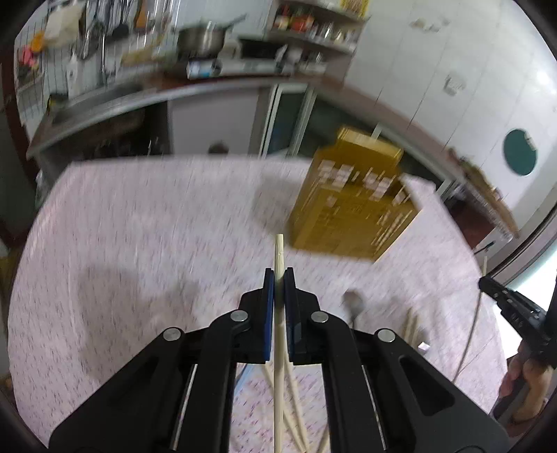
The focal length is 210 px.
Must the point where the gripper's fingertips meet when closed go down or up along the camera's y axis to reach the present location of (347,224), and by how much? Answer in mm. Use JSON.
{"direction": "up", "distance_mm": 32}

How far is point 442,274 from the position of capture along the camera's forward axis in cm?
34.7

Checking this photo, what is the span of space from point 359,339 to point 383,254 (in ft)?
1.075

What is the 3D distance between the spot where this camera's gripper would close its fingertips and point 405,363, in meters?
0.092

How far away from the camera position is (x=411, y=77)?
1114 mm

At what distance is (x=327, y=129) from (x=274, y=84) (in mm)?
499

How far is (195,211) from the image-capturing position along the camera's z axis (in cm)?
31.8

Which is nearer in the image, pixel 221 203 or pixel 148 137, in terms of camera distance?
pixel 221 203

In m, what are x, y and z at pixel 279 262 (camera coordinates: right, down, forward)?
(0.001, 0.024, 0.129)

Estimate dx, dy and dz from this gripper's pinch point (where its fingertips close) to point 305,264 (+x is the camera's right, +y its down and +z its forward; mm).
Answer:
(40, 26, 174)

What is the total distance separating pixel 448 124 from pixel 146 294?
186.1 cm

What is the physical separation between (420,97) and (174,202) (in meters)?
1.750

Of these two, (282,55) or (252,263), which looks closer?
(252,263)

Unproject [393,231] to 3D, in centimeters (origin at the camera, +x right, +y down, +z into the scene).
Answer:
(16.7, 1.3, 27.8)

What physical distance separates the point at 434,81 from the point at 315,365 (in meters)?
1.810

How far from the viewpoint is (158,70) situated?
890 mm

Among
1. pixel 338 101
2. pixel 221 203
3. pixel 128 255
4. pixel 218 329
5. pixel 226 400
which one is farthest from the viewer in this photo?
pixel 338 101

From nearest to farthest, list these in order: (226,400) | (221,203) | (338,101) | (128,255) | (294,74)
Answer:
(226,400) → (128,255) → (221,203) → (338,101) → (294,74)

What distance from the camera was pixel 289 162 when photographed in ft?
1.509

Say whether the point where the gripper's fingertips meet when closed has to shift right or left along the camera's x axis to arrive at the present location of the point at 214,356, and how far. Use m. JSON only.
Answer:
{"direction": "left", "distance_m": 0.019}

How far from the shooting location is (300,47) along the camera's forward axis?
4.544 ft

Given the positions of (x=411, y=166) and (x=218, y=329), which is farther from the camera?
(x=411, y=166)

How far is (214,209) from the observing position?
1.081 feet

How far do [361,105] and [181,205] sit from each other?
118.6 centimetres

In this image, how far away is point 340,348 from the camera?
0.057 m

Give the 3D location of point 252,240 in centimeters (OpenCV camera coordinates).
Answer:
(-3.7, 2.7, 30.9)

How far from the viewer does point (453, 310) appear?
29.4cm
